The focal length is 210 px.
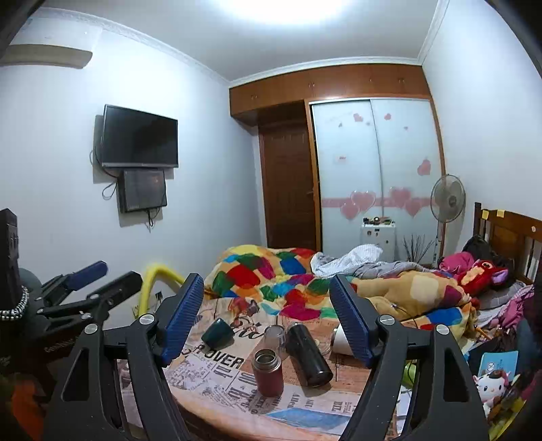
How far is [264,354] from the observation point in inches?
14.33

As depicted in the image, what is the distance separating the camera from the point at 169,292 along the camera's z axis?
1617 mm

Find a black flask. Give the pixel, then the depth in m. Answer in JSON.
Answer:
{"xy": [308, 355], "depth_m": 0.415}

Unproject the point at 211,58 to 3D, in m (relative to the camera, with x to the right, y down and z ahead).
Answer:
(-0.596, -1.853, 1.743)

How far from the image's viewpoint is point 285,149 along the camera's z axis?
9.902 feet

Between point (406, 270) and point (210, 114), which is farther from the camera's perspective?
point (210, 114)

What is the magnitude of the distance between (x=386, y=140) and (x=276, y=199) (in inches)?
72.15

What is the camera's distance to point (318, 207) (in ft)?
7.64

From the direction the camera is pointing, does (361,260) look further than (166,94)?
No

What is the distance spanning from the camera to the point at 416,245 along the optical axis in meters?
1.87

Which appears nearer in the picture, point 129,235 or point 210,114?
point 129,235

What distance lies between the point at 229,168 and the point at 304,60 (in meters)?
1.70

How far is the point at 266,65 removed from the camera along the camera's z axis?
204.0 cm

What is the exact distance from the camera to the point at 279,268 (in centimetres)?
123.6

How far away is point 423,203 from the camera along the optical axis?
181.0 cm

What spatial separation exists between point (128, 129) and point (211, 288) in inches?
48.73

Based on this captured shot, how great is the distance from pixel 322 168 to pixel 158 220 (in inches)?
69.97

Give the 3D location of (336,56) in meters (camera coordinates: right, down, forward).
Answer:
(0.847, -1.979, 1.776)

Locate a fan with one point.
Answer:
(447, 200)
